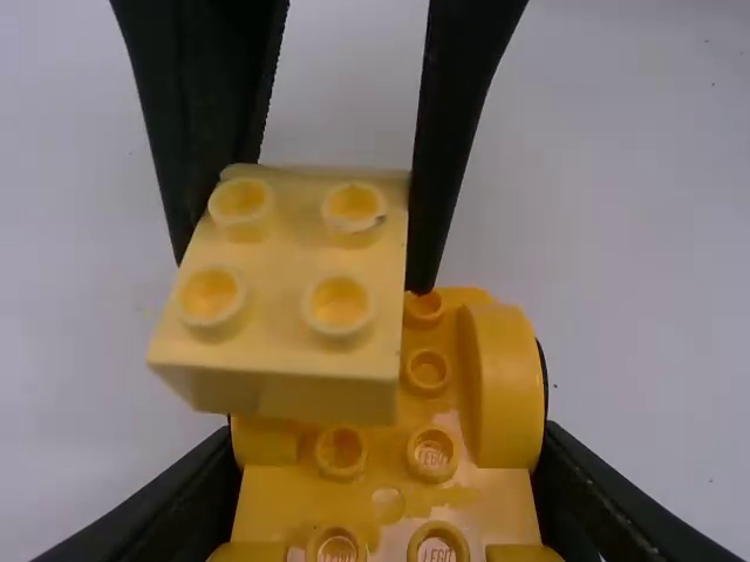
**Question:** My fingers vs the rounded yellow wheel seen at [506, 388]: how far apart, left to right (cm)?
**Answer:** right by 2.1 cm

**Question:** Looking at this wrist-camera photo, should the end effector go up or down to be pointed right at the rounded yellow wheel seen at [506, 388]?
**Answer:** up

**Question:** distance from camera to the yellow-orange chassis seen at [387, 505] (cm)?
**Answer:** 7.4 cm

